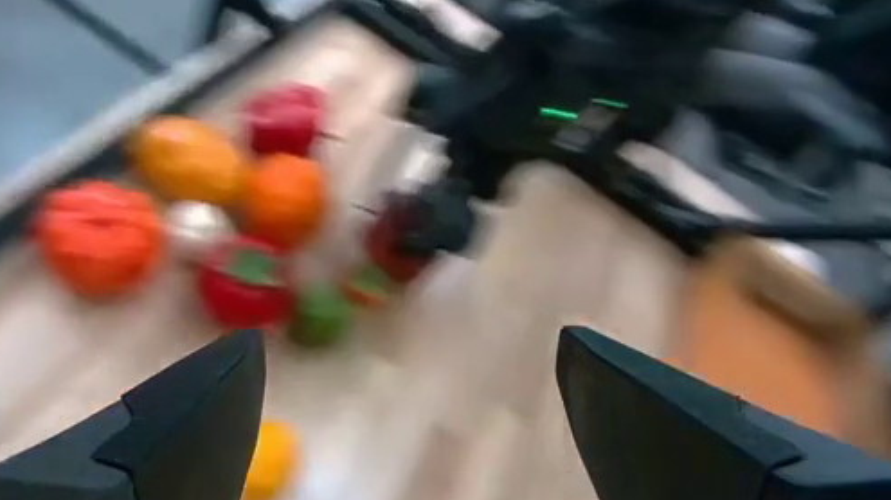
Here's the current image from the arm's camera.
Moving left or right — which one takes the gripper away from the red pepper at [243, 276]?
Answer: right
Looking at the picture, is the orange pumpkin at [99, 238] to the right or to the left of the fingertips?
Answer: left
